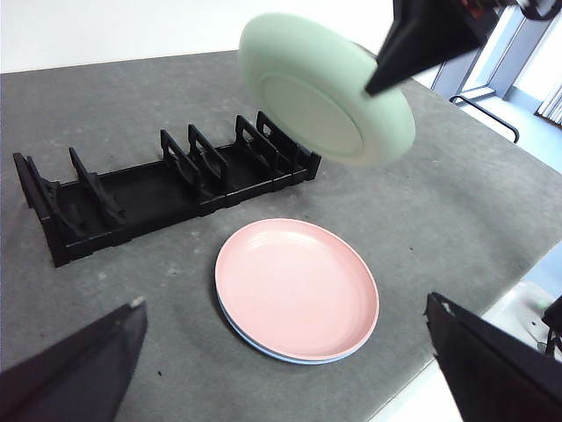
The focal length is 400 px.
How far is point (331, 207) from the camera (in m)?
0.641
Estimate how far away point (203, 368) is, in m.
0.410
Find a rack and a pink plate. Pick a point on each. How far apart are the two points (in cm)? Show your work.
Rack: at (167, 188), depth ≈ 57.9 cm
Pink plate: at (297, 288), depth ≈ 50.0 cm
Difference in the image plane ≈ 22.8 cm
Depth difference = 57.9 − 50.0 = 7.9 cm
Distance = √(difference in the image plane² + depth difference²) = √(22.8² + 7.9²) = 24.1 cm
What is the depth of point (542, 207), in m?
0.777
